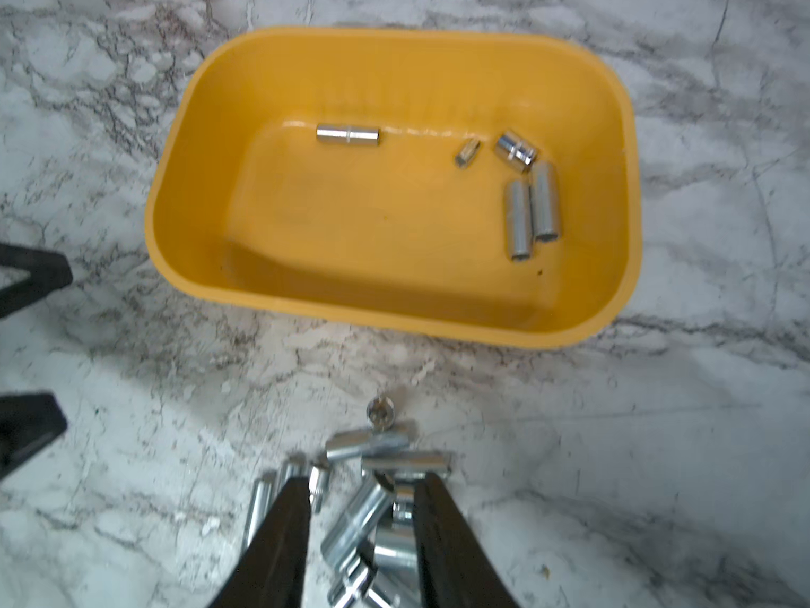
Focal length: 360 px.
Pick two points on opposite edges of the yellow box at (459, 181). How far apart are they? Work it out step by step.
True span ≈ 24.6 cm
Endpoints: (167, 141), (639, 207)
Span in the image = √((639 − 167)² + (207 − 141)²) = 477 px
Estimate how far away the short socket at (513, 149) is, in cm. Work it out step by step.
True span ≈ 2.7 cm
Endpoints: (498, 138), (531, 163)
Span in the image = √((531 − 498)² + (163 − 138)²) = 41 px
Distance = focal length × true span / span in the image = 360 × 2.7 / 41 = 23.7 cm
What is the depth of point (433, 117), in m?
0.247
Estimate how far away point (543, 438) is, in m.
0.201
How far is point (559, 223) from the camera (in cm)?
22.0
